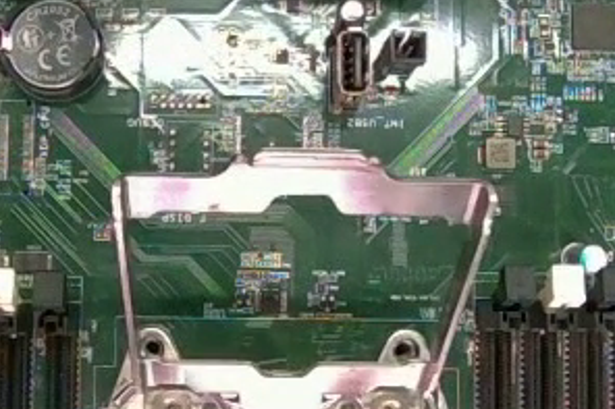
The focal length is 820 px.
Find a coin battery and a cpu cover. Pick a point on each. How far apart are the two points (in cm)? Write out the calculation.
Coin battery: pixel (52, 48), depth ≈ 17.9 cm
Cpu cover: pixel (300, 177), depth ≈ 12.7 cm
Gap across the image ≈ 6.0 cm
Depth gap = 17.9 − 12.7 = 5.2 cm
Straight-line distance = √(gap across the image² + depth gap²) = √(6.0² + 5.2²) = 7.9 cm
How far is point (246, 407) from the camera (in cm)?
17.4
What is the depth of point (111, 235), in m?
0.182
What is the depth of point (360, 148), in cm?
18.5
